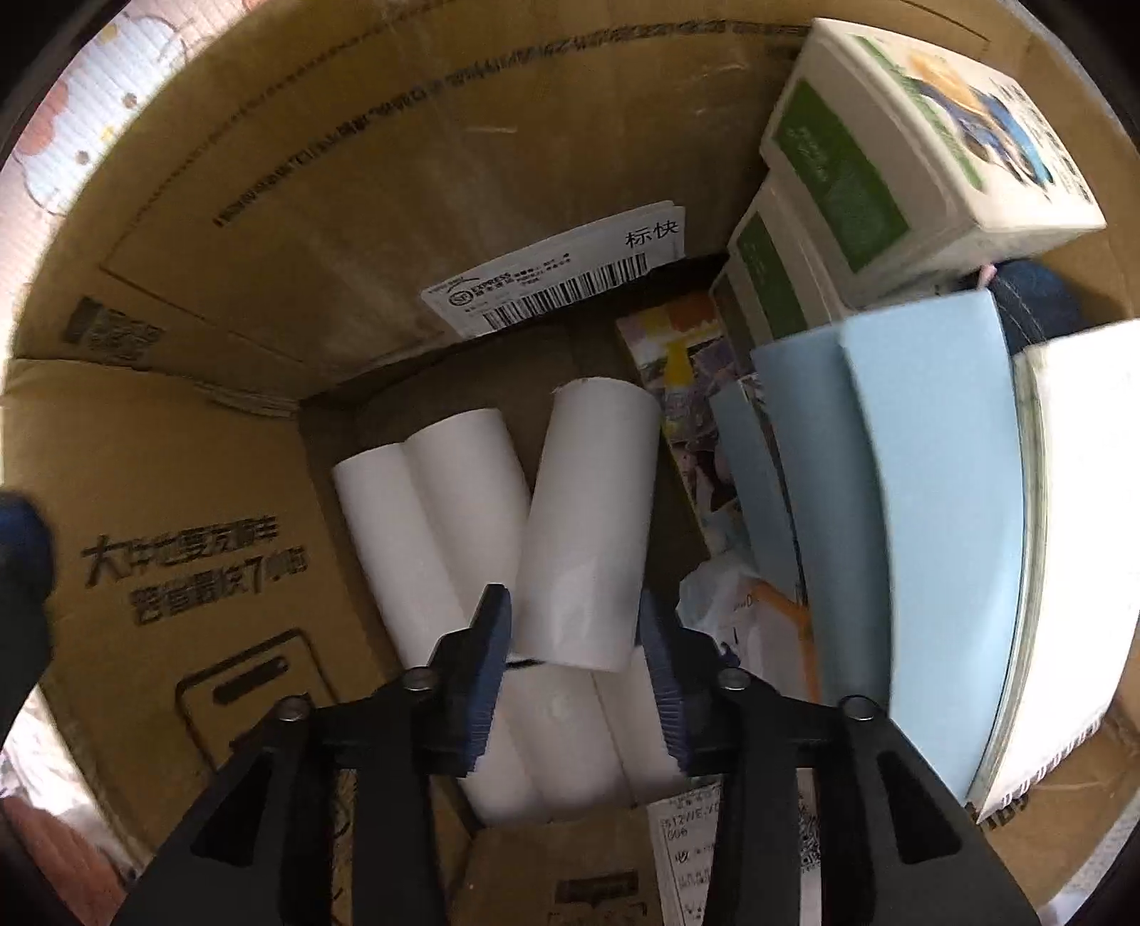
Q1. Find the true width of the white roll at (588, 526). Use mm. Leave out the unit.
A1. 43

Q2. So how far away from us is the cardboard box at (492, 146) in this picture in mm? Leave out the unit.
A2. 70

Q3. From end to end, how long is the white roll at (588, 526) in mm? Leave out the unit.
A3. 101

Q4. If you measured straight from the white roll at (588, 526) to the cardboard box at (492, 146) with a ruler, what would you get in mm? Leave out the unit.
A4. 116

